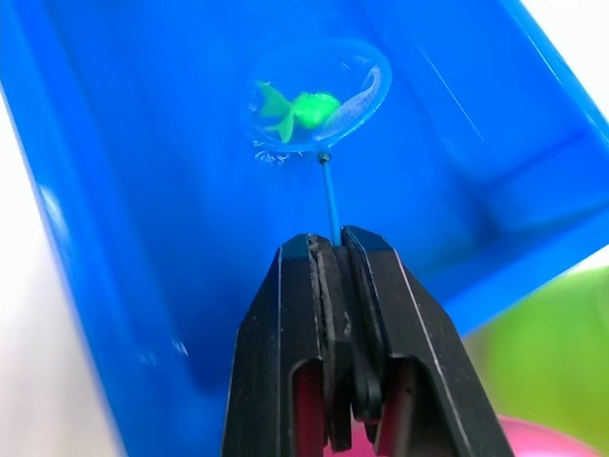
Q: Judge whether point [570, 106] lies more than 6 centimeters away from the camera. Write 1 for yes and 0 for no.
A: 1
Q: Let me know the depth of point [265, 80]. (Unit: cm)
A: Around 18.5 centimeters.
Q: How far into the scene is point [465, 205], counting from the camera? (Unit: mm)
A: It's 185 millimeters away.
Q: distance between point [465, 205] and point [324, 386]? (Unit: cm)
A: It comes to 15.1 centimeters.
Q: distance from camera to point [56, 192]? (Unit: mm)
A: About 88 millimeters.
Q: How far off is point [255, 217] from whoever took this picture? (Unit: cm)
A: The depth is 16.4 centimeters.
